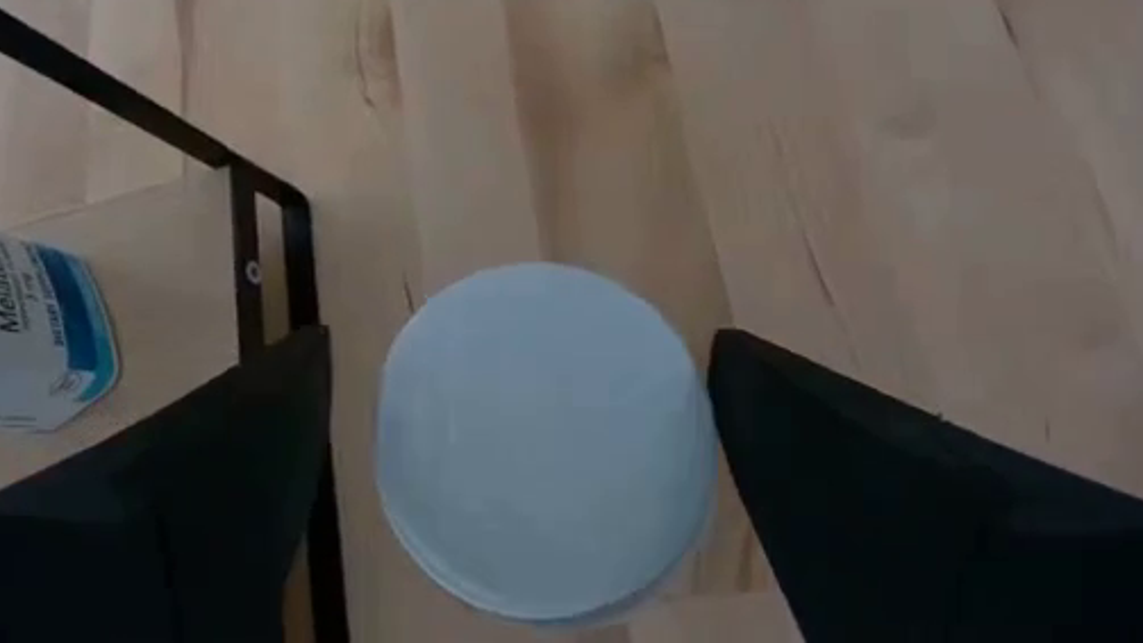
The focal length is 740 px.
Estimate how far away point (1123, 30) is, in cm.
20.1
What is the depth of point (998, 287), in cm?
19.5
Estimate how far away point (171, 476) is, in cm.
6.2
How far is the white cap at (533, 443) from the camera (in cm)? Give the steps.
Physical size ≈ 4.8 cm
Opposite edges: (376, 443), (716, 443)
Size in pixels = 716 - 376 = 340 px
Distance = focal length * physical size / size in pixels = 740 * 4.8 / 340 = 10.4 cm
